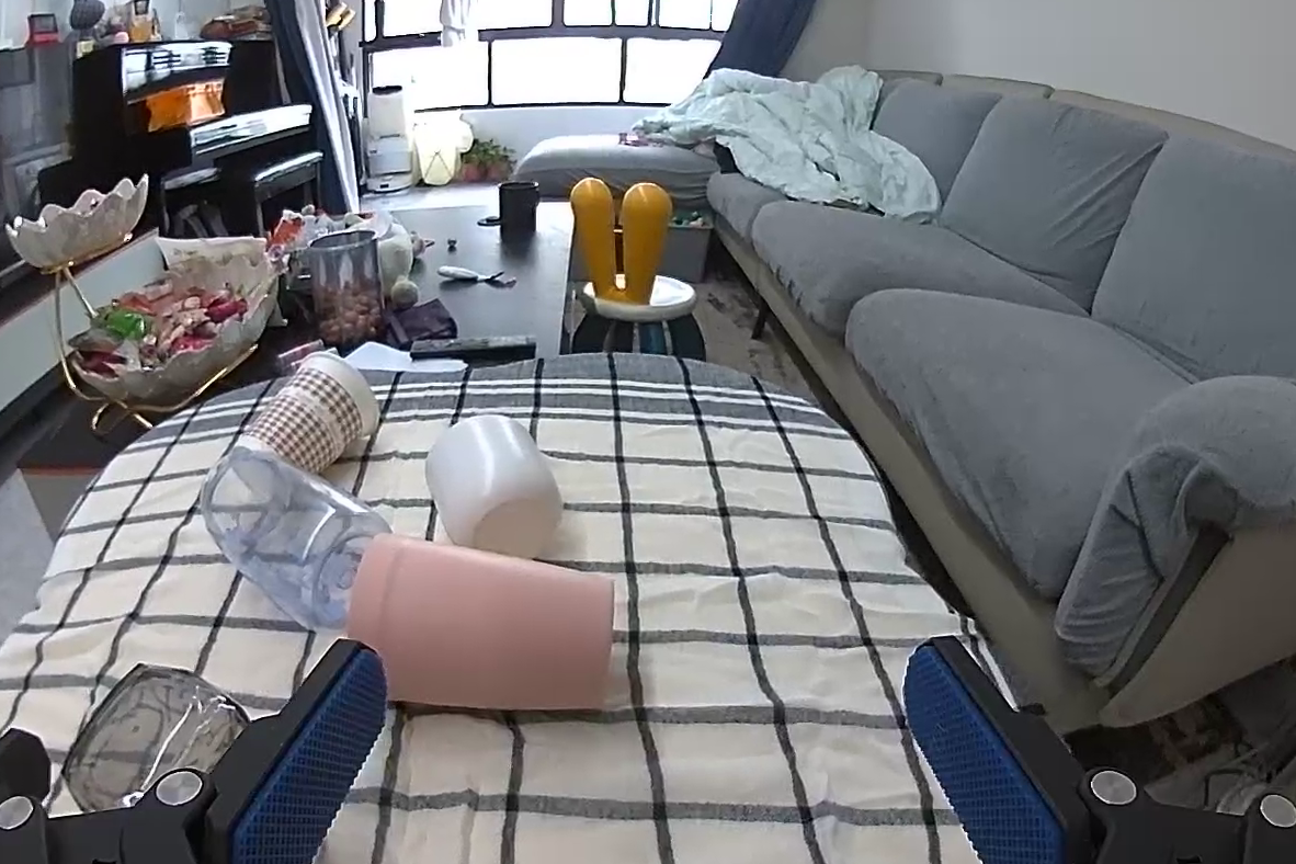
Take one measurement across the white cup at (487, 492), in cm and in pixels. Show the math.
Real size: about 6.4 cm
Opposite edges: (438, 511), (550, 469)
Size in the image = sqrt((550 - 438)^2 + (511 - 469)^2) = 120 px
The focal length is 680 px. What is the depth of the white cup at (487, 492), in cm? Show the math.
Depth = focal length * real size / size in the image = 680 * 6.4 / 120 = 36.3 cm
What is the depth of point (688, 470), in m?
0.452
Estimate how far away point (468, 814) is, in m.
0.237
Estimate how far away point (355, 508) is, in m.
0.308
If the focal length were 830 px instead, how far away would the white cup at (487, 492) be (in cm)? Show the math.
Depth = focal length * real size / size in the image = 830 * 6.4 / 120 = 44.3 cm
